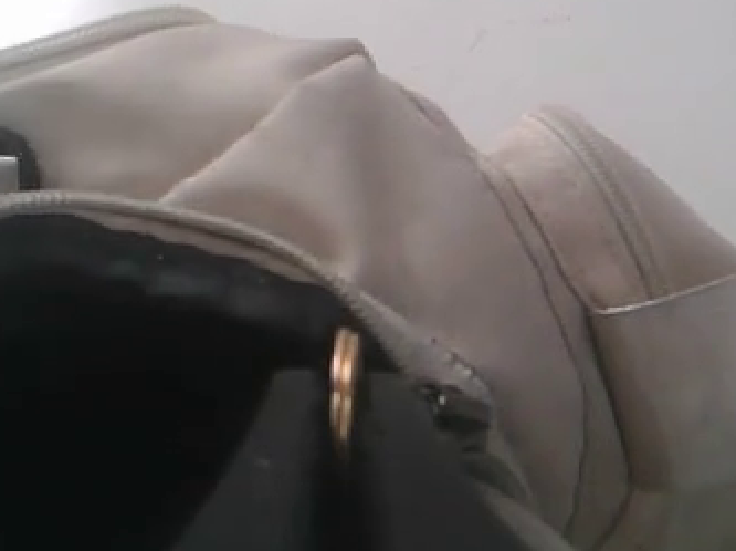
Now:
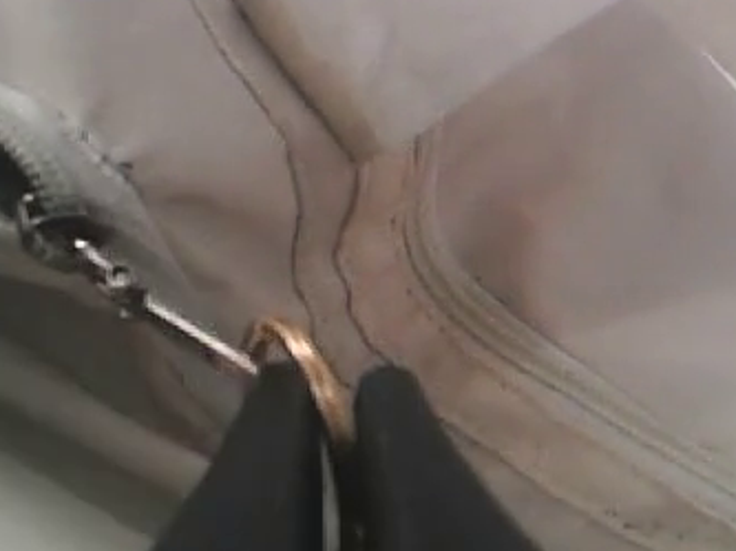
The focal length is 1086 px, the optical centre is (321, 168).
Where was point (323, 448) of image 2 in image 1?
on the gripper
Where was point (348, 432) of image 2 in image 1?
on the gripper
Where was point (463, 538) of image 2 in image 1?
on the gripper
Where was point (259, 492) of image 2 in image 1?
on the gripper
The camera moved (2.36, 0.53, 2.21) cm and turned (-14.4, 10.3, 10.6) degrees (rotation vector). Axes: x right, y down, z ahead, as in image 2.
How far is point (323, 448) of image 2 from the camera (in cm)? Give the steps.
Match in image 1: it moves with the camera, so can't triangulate
Estimated depth ≈ 10.0 cm
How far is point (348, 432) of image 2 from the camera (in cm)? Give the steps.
Match in image 1: it moves with the camera, so can't triangulate
Estimated depth ≈ 10.3 cm
